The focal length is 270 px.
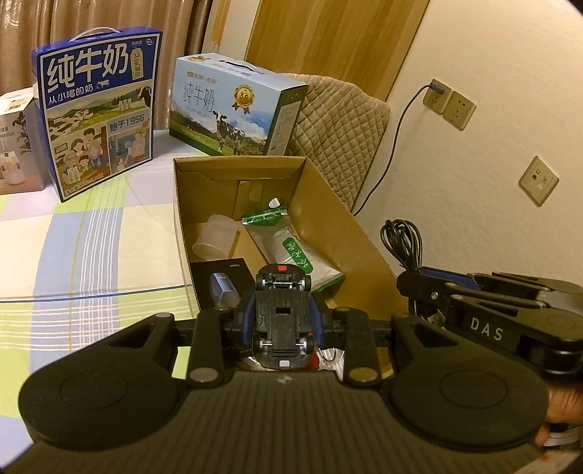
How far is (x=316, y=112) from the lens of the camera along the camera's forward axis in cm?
69.0

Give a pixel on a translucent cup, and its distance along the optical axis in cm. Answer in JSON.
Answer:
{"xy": [215, 237], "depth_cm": 39.7}

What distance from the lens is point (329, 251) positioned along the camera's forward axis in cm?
39.9

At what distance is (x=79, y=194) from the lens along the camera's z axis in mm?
401

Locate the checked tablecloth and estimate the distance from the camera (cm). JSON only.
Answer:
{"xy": [91, 255], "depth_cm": 33.6}

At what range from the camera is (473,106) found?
0.531 meters

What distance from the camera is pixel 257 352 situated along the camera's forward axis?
126 mm

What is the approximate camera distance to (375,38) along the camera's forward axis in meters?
0.612

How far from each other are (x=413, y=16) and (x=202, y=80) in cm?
66.5

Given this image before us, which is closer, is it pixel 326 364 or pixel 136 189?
pixel 326 364

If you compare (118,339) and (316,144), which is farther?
(316,144)

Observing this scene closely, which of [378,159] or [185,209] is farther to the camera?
[378,159]

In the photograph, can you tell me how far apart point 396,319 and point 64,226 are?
48.6 centimetres

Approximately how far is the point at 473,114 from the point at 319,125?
436mm

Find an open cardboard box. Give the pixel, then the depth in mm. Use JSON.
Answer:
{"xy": [328, 219], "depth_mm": 393}

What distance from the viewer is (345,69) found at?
669mm

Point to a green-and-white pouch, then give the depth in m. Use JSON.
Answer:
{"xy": [292, 248], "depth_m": 0.383}

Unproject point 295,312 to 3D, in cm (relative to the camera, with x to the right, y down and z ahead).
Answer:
(0.6, 4.2, 13.7)

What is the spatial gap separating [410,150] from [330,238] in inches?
21.59

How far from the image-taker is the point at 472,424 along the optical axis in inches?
1.39

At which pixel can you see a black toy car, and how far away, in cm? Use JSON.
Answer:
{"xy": [282, 317], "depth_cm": 13.4}

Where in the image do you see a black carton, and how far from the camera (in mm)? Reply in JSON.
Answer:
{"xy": [219, 281], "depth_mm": 311}

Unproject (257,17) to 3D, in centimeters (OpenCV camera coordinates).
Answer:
(-6.4, -49.7, 48.8)
